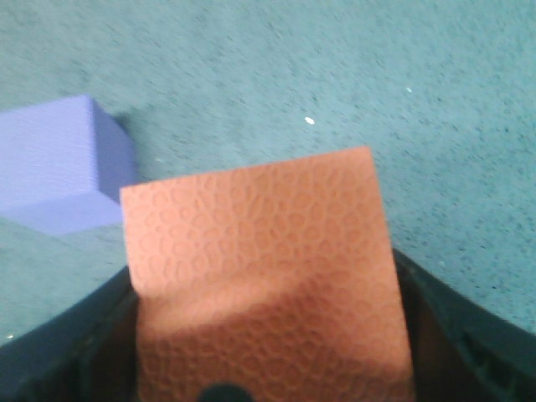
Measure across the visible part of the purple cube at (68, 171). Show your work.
Real span ~ 8.6 cm
Edges: (68, 98), (68, 232)
Span in pixels = 232 - 98 = 134 px
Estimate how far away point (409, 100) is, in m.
0.287
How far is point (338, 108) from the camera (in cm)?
29.5
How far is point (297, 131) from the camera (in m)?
0.292
